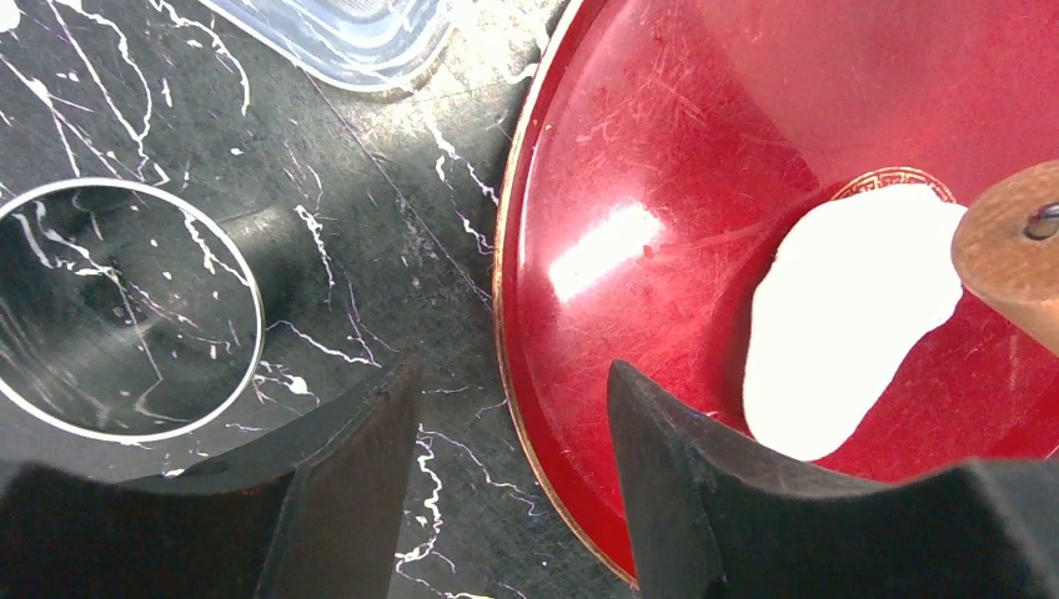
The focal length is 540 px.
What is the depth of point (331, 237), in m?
0.172
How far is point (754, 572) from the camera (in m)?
0.059
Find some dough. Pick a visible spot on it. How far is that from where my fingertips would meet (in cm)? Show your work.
Where the fingertips would meet: at (511, 369), depth ≈ 14.9 cm
Dough: at (849, 325), depth ≈ 19.2 cm
Ahead = object depth - fingertip depth = 19.2 - 14.9 = 4.3 cm
Right of the fingertips ≈ 12.1 cm
Down from the fingertips ≈ -1.0 cm
Total distance = √(ahead² + right² + down²) = √(4.3² + 12.1² + (-1.0)²) = 12.9 cm
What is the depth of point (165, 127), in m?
0.156
